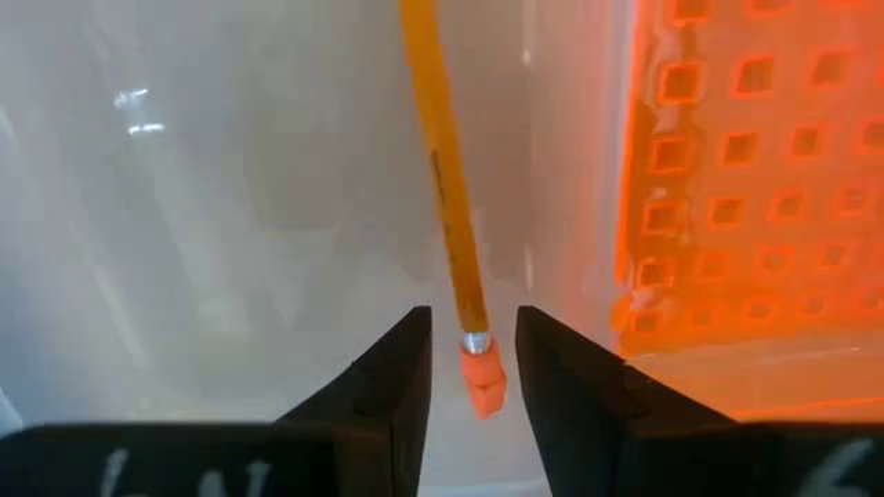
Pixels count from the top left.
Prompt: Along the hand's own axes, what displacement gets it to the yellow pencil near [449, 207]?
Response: Left: 0.9 centimetres / up: 2.7 centimetres / forward: 0.8 centimetres.

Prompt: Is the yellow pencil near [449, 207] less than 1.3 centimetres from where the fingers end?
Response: No.

